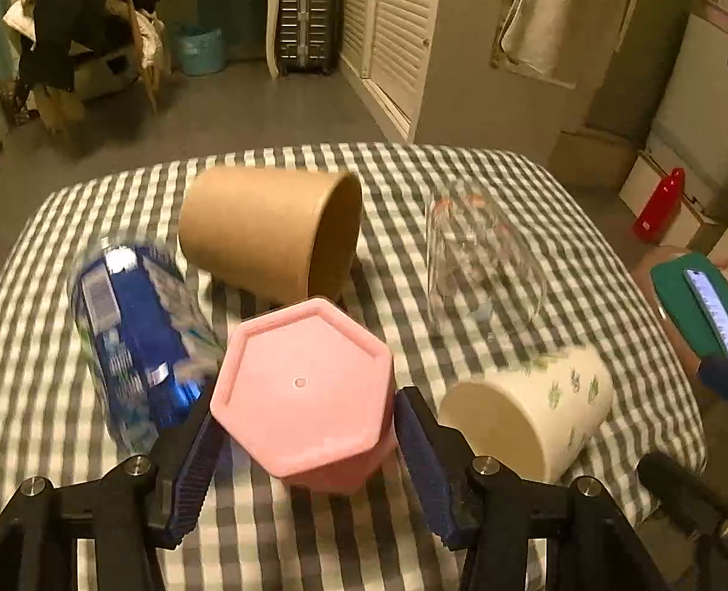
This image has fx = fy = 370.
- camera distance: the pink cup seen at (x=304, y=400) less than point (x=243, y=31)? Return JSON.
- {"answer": true}
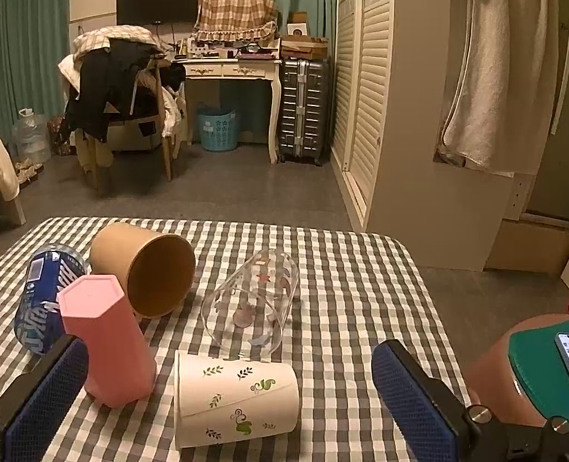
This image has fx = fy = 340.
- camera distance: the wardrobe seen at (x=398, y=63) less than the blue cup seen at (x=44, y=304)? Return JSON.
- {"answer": false}
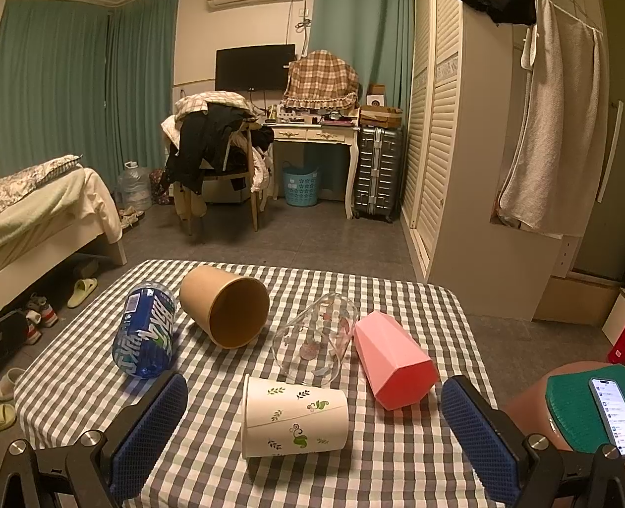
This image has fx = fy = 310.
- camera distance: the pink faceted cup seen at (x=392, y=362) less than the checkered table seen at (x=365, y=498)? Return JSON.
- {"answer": false}
